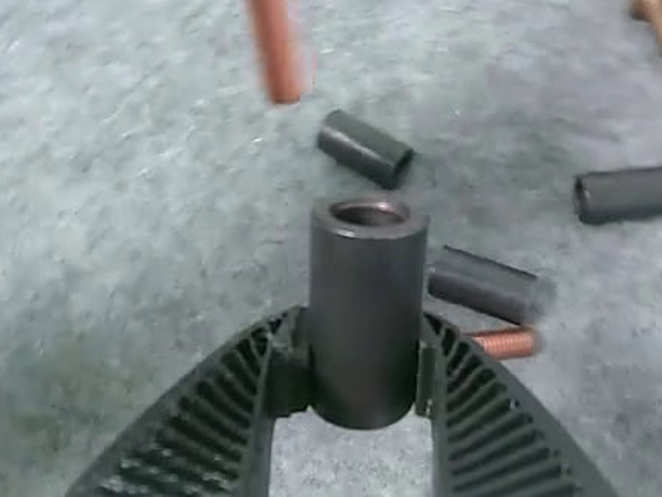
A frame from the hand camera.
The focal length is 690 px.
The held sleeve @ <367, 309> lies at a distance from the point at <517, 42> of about 0.205 meters.
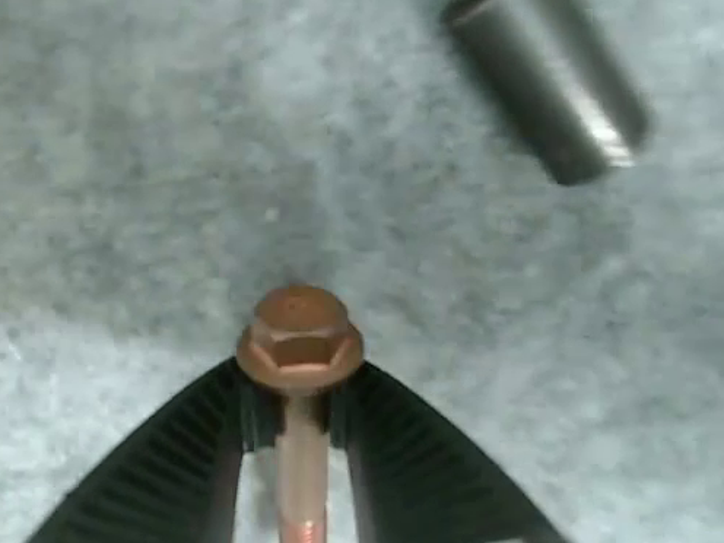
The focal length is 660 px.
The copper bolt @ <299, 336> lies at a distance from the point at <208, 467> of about 0.024 meters.
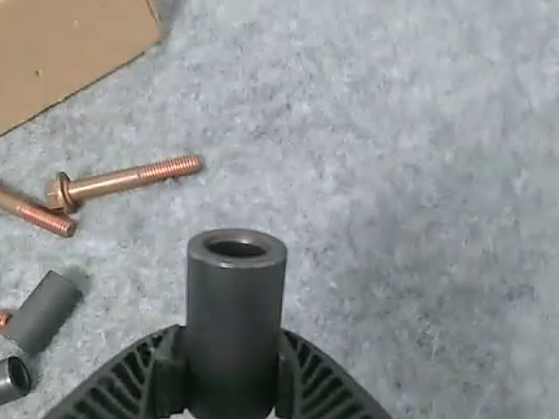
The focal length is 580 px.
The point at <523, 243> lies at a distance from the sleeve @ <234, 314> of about 0.171 meters.
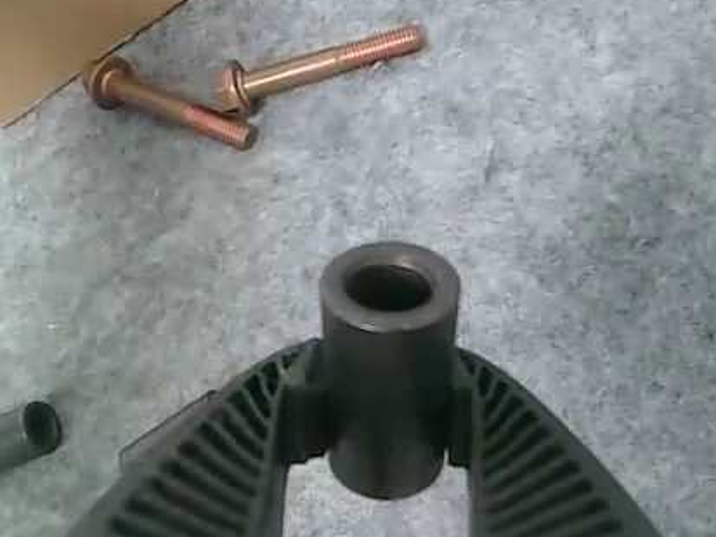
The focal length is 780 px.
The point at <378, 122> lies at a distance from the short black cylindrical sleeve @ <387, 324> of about 0.173 meters.
